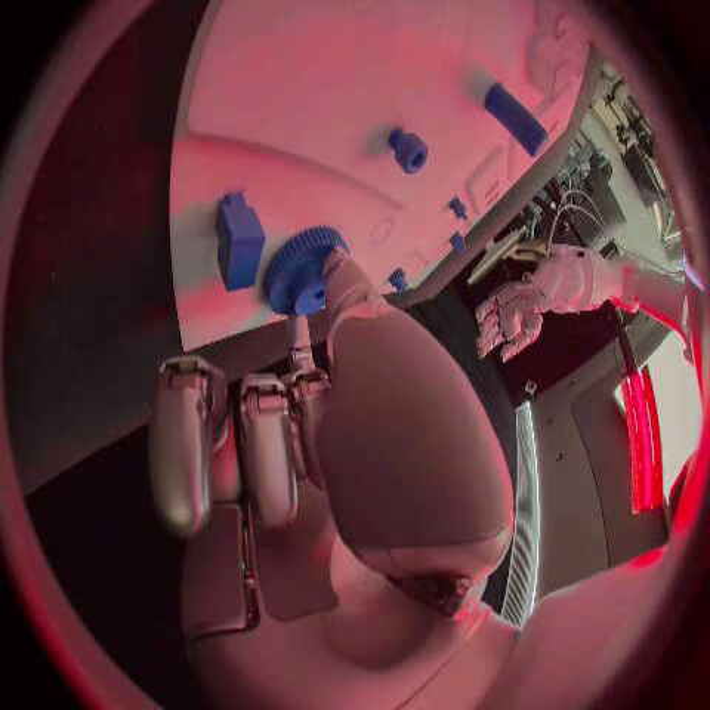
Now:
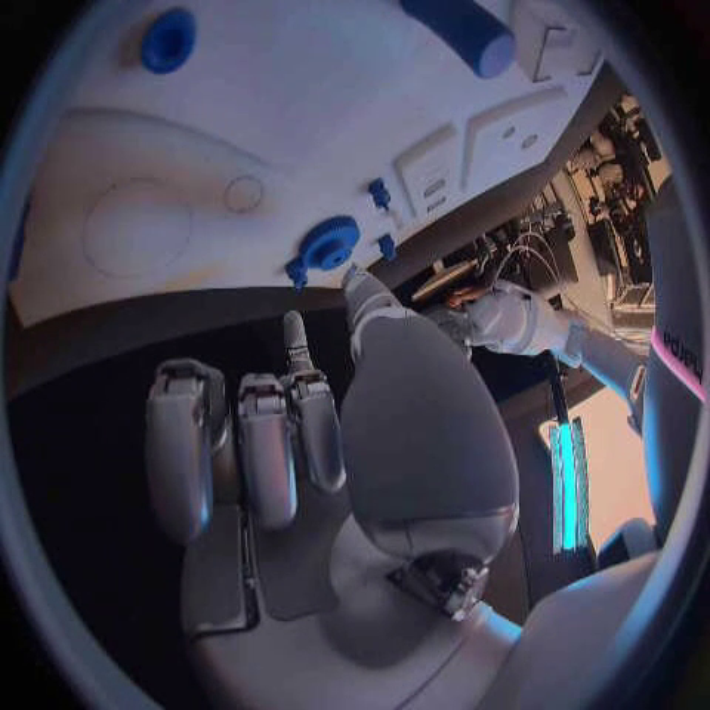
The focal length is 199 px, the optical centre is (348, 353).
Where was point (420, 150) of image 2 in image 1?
[482, 169]
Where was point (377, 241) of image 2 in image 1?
[449, 240]
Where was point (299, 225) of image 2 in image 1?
[406, 244]
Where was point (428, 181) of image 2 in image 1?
[487, 186]
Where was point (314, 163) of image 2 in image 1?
[423, 201]
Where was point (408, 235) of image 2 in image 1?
[471, 227]
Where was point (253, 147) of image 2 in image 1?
[395, 199]
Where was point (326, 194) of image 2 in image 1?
[425, 218]
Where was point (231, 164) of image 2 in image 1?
[381, 212]
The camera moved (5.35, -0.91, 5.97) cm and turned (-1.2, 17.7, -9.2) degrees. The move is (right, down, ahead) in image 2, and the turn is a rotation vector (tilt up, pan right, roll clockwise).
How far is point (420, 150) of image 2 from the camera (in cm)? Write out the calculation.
Match in image 1: (482, 169)
Lens distortion: too large to triangulate
Depth ≈ 11.3 cm
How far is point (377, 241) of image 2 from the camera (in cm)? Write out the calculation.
Match in image 1: (449, 240)
Lens distortion: too large to triangulate
Depth ≈ 24.9 cm
